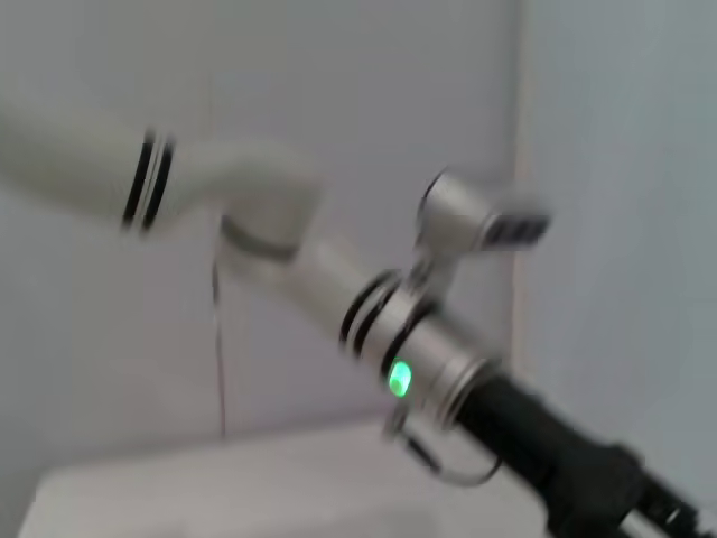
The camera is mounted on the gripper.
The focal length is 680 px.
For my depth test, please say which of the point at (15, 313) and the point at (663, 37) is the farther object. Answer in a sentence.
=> From the camera's viewpoint, the farther of the point at (15, 313) and the point at (663, 37) is the point at (15, 313).
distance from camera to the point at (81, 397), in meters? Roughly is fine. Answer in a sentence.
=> The point at (81, 397) has a depth from the camera of 0.73 meters.
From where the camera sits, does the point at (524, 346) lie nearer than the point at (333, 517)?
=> no
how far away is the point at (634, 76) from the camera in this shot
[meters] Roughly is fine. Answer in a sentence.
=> The point at (634, 76) lies at roughly 0.62 meters from the camera.
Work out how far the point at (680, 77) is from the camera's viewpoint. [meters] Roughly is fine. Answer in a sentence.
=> From where the picture was taken, the point at (680, 77) is about 0.56 meters away.
